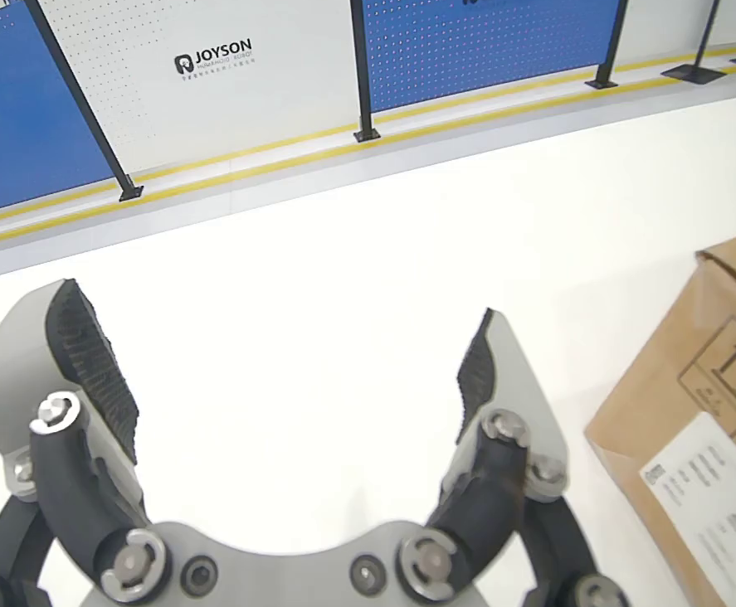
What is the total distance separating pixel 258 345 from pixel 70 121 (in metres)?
2.355

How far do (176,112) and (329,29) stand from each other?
0.930m

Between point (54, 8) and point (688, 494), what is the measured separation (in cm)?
254.2

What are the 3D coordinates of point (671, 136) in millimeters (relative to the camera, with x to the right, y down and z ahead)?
(392, -216, 551)

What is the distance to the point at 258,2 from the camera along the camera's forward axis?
1.786 m

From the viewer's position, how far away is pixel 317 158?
7.361 feet

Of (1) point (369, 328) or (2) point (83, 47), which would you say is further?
(2) point (83, 47)

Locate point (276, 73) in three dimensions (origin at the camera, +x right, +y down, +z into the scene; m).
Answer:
(-0.478, -1.237, 2.036)

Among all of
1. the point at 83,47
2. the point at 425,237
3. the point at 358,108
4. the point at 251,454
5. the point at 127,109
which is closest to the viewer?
the point at 251,454

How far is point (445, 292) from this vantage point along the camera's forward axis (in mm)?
394

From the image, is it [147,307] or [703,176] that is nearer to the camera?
[147,307]

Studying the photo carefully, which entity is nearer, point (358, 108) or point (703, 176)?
point (703, 176)

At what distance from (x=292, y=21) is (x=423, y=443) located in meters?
2.231

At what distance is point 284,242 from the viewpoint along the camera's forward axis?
18.18 inches

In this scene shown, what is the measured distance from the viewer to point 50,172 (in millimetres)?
2003

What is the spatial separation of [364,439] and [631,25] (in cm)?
310.4

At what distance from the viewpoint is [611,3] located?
7.384 feet

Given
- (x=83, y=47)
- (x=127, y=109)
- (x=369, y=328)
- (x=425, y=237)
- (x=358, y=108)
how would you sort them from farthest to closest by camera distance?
(x=358, y=108) → (x=127, y=109) → (x=83, y=47) → (x=425, y=237) → (x=369, y=328)

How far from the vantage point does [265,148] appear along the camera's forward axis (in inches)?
92.00

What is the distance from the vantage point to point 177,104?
78.44 inches

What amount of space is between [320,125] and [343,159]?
1.016 ft

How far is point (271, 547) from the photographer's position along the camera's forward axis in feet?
0.828

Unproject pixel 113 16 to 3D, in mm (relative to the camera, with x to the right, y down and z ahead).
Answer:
(-1186, -1367, 1626)
